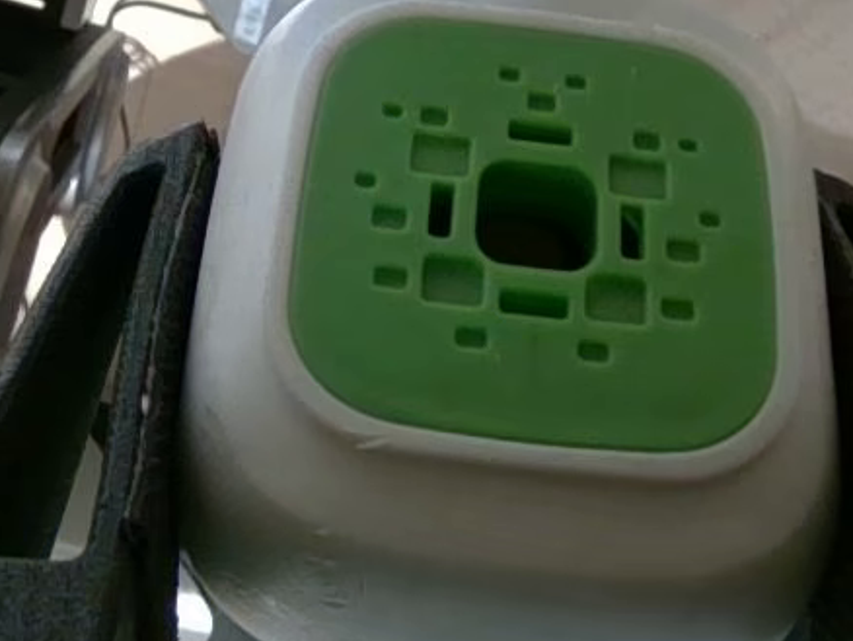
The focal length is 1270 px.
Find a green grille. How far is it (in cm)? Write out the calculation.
Location: (534, 207)
Edges: (300, 206), (773, 265)
Size in pixels = sqrt((773 - 300)^2 + (265 - 206)^2) = 477 px
Physical size ≈ 3.8 cm
Distance = focal length * physical size / size in pixels = 1270 * 3.8 / 477 = 10.1 cm
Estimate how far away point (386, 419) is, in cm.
9.5
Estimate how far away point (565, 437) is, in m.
0.095
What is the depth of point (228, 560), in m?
0.099
